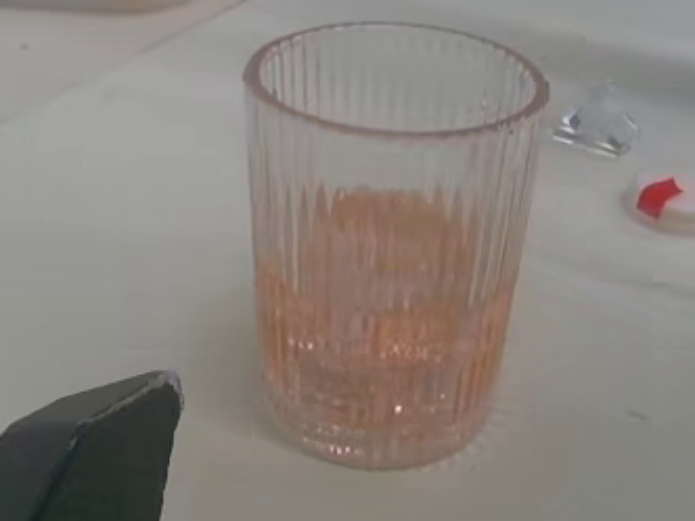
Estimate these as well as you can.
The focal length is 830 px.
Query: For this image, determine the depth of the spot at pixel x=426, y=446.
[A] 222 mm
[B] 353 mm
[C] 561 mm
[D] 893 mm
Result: A
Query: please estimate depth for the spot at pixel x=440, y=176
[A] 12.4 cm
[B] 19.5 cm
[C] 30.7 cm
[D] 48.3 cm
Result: B
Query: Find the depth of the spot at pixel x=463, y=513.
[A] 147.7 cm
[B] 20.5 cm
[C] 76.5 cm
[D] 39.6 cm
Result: B
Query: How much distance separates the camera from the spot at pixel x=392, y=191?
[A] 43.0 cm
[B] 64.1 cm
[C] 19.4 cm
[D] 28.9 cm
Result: C
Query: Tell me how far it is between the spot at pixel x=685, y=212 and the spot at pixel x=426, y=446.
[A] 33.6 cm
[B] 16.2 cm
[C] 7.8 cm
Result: B
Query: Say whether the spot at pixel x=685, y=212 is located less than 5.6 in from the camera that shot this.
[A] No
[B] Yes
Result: A
